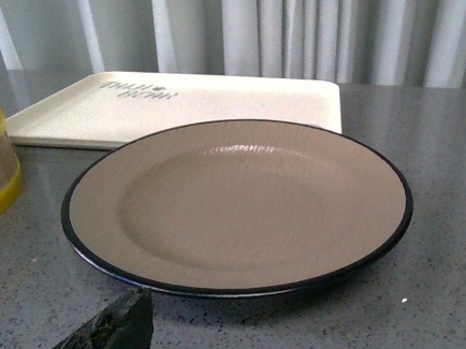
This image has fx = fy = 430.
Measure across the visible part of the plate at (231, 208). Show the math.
True size ~ 21.3 cm
Opposite edges: (61, 208), (411, 208)
Size in the image = 411 - 61 = 350 px
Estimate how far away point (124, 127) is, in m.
0.509
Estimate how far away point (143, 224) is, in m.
0.281
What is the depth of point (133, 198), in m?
0.298
